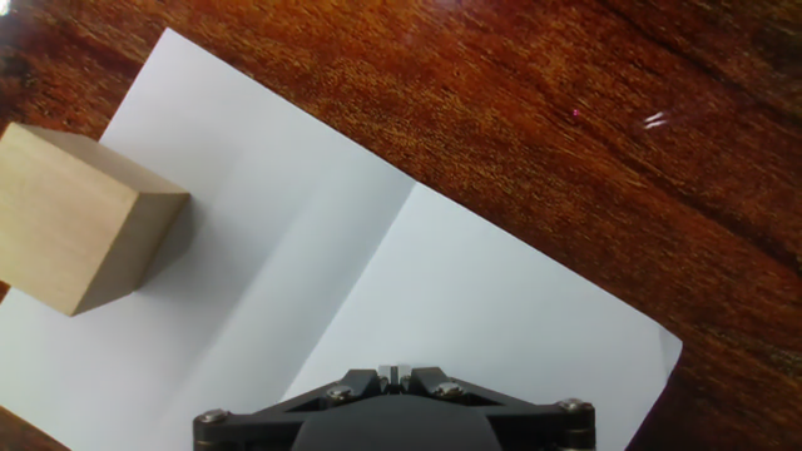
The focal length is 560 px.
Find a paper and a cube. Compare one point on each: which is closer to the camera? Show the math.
Paper: pixel (332, 273), depth ≈ 29.2 cm
Cube: pixel (90, 208), depth ≈ 23.3 cm
Compare the depths: 23.3 < 29.2
Answer: cube
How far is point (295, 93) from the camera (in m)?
0.291
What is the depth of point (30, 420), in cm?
29.2
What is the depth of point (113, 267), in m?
0.248
